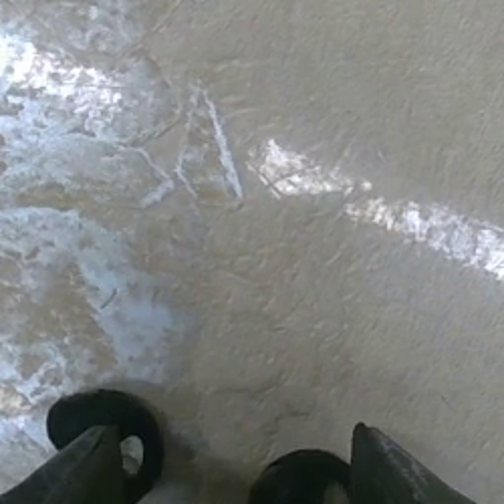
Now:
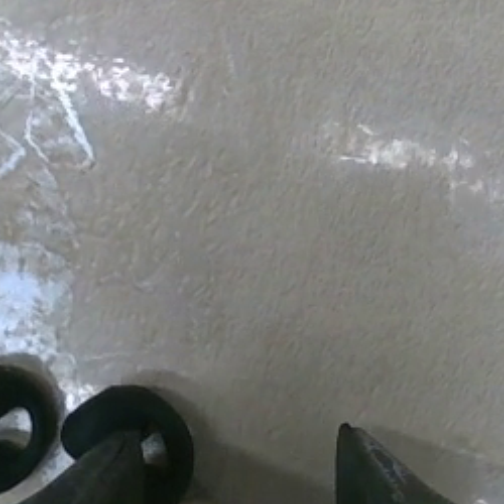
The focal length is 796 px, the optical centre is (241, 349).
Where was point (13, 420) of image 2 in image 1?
[125, 446]
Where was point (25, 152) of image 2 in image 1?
[173, 184]
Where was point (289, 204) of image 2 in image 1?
[427, 265]
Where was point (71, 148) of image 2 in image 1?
[221, 186]
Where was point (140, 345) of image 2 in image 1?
[265, 383]
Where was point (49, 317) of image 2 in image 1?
[177, 348]
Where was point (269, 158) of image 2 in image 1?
[413, 220]
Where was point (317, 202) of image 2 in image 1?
[453, 266]
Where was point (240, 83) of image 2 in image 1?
[395, 147]
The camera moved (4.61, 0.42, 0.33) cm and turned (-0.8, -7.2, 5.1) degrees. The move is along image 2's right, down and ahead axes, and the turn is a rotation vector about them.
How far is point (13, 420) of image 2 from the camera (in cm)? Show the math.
Match in image 1: (125, 446)
Lens distortion: small
Corrected for the turn = (125, 446) rotated by (0.8, 7.2, -5.1) degrees = (234, 439)
Disparity in x = 234 − 13 = 221 px
Pixels from centre = 234 − 241 = -7 px
Depth = (focal length × move right − pixels from centre × move ahead) ÷ disparity = (796 × 4.61 − (-7) × 0.33) ÷ 221 = (3669.56 − (-2.31)) ÷ 221 = 3671.87 ÷ 221 = 16.6 cm
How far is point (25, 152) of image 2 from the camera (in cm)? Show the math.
Match in image 1: (173, 184)
Lens distortion: small
Corrected for the turn = (173, 184) rotated by (0.8, 7.2, -5.1) degrees = (258, 175)
Disparity in x = 258 − 25 = 233 px
Pixels from centre = 258 − 241 = 17 px
Depth = (focal length × move right − pixels from centre × move ahead) ÷ disparity = (796 × 4.61 − 17 × 0.33) ÷ 233 = (3669.56 − 5.61) ÷ 233 = 3663.95 ÷ 233 = 15.7 cm
